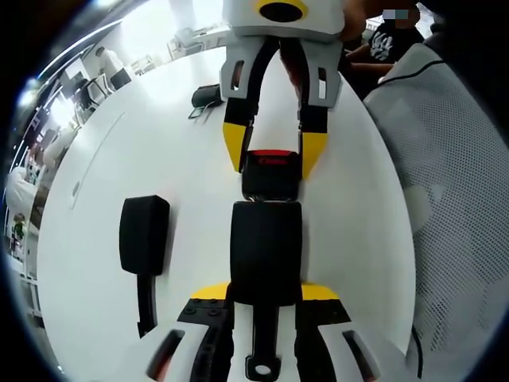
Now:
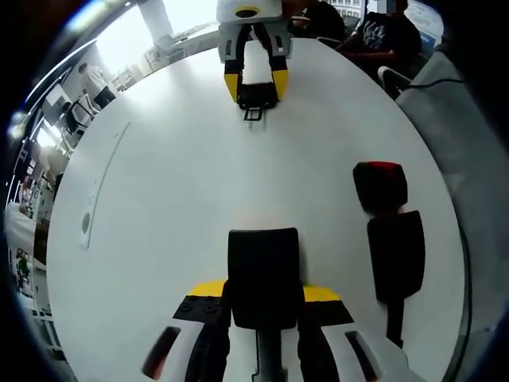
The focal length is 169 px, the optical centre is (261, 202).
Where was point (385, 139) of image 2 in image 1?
hidden
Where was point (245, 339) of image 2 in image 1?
[133, 284]
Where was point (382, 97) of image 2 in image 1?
[348, 95]
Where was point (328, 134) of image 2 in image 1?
hidden
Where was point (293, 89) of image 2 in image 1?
hidden
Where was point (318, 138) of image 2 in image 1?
hidden
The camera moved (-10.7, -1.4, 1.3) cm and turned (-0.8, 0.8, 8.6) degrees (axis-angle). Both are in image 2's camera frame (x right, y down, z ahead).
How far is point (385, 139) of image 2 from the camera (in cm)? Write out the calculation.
In image 1: hidden, so can't triangulate
Depth by eye ≈ 16.8 cm
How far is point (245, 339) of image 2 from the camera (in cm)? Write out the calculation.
In image 1: (133, 284)
Lens distortion: too large to triangulate
Depth by eye ≈ 10.9 cm
